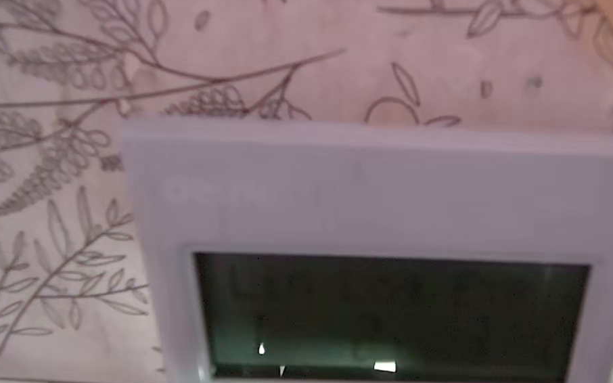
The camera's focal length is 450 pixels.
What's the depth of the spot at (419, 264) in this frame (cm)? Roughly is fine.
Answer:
It's roughly 7 cm from the lens.
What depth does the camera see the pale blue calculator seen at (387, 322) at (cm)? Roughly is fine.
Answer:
Roughly 7 cm.
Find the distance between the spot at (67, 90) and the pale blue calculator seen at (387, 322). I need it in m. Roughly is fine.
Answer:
Roughly 0.06 m.
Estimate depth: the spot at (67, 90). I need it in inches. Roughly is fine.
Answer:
Around 3 in.
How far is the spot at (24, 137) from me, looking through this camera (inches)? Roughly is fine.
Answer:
4 in from the camera.
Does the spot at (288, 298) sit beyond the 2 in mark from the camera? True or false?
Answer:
True
